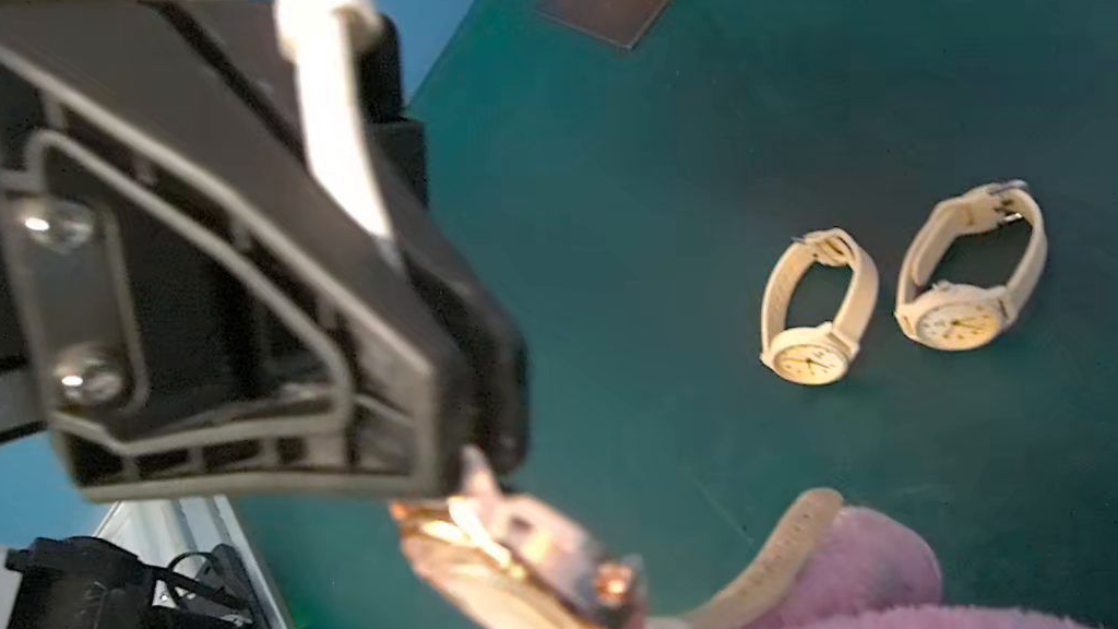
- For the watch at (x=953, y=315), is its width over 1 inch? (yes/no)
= Yes.
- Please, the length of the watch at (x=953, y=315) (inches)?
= 2.9
